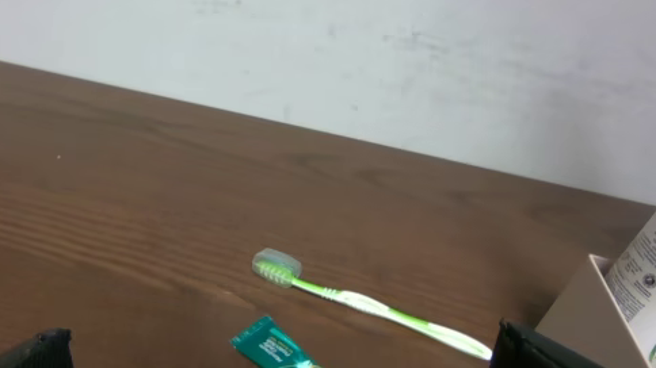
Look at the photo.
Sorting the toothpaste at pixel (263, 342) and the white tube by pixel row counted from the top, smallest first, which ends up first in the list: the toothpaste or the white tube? The white tube.
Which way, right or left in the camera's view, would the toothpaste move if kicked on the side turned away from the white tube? Right.
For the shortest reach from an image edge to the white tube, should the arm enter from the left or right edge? Right.
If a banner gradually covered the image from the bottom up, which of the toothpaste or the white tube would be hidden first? The toothpaste.
